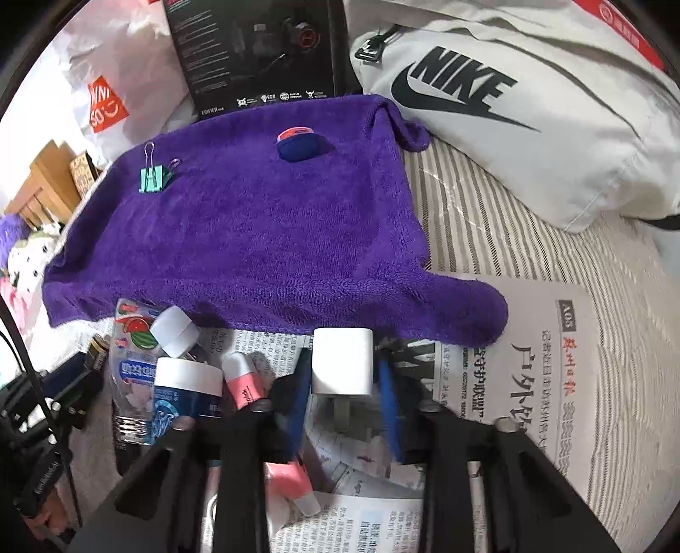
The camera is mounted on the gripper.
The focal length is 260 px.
Distance of the white charger from the lens (cm)? Leave out the unit.
10.2
Teleop here, how wide is the white charger so I can set the jaws (cm)? Leave out the unit.
2.4
What distance is the pink tube seen at (289, 479) from the camera at (cm)? Leave out the unit.
9.1
